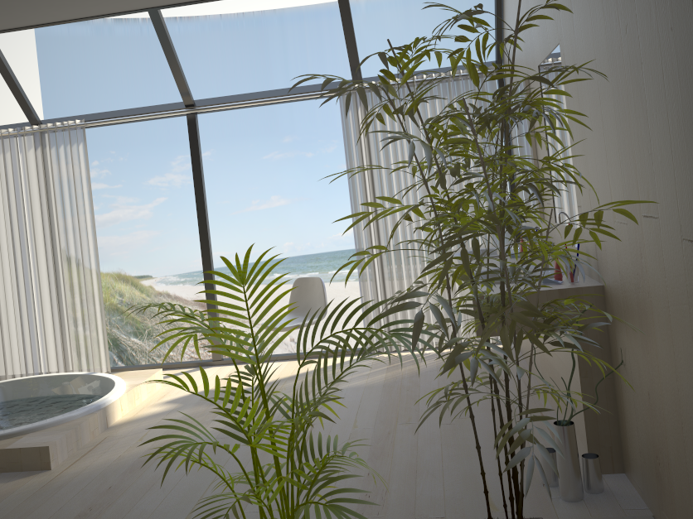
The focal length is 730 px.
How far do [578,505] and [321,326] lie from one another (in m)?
13.5

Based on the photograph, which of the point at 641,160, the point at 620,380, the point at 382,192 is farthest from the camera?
the point at 382,192

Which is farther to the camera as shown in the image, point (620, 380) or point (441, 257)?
point (620, 380)

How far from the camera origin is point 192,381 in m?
1.91

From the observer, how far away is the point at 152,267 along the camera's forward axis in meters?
15.6

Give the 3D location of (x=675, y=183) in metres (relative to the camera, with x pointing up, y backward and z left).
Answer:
(0.21, -2.03, -0.90)

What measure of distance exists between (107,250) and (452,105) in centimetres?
1400

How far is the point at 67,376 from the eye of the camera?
5454 mm

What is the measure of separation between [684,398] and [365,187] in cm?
361

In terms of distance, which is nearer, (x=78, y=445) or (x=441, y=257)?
(x=441, y=257)

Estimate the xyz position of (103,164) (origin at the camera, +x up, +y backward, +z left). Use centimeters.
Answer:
(198, -1500, 507)

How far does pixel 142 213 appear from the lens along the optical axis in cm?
1542

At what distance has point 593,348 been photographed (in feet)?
10.1

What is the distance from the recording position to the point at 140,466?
3784mm

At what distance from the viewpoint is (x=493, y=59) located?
15.1m

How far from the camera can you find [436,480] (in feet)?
10.6

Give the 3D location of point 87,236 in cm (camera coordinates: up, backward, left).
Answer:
(19, -587, 210)

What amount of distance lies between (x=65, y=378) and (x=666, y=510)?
14.0 ft

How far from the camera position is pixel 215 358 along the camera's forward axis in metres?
6.00

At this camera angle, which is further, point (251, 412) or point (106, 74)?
point (106, 74)

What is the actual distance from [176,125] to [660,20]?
47.6 feet

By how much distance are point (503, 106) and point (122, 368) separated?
4928mm

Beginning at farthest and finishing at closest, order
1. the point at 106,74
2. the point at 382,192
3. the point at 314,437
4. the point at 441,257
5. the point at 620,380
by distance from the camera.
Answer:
the point at 106,74
the point at 382,192
the point at 314,437
the point at 620,380
the point at 441,257
